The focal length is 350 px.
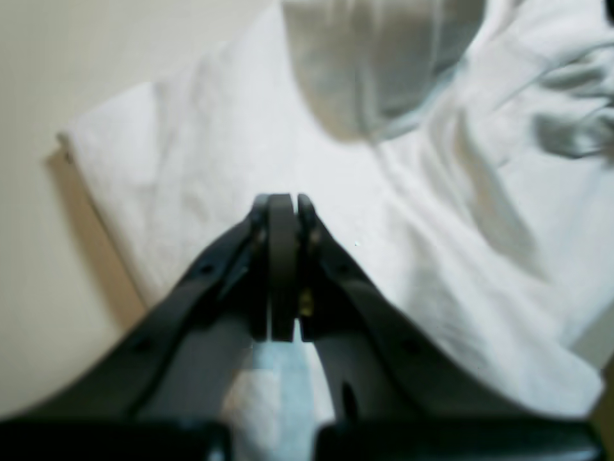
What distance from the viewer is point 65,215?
163 mm

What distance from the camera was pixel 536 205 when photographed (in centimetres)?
21.9

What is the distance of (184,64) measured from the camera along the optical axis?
7.72 inches

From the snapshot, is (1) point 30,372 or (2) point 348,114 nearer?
(1) point 30,372

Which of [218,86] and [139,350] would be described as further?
[218,86]

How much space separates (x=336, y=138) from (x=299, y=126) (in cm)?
2.2

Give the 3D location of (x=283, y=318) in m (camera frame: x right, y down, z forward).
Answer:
(-0.007, 0.025, 0.100)

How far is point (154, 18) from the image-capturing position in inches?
7.81

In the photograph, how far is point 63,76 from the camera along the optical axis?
17.9cm

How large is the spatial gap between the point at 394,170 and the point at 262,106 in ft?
0.27

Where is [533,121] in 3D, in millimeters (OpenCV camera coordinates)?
(140, -67, 227)

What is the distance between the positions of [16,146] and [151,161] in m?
0.07

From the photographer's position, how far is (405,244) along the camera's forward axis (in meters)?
0.19

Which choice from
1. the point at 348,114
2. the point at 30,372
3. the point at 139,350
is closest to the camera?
the point at 139,350

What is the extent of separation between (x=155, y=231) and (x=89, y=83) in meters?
0.10

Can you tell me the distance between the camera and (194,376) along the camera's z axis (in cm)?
7.0

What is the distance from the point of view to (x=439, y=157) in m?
0.21

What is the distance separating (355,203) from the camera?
19.4cm

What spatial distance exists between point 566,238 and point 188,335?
0.24 m

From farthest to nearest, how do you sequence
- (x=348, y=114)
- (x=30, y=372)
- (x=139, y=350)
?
1. (x=348, y=114)
2. (x=30, y=372)
3. (x=139, y=350)

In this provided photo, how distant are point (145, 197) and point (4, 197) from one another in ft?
0.23

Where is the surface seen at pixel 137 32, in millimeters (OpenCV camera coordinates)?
(-98, -114, 194)

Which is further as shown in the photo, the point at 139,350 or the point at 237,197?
the point at 237,197
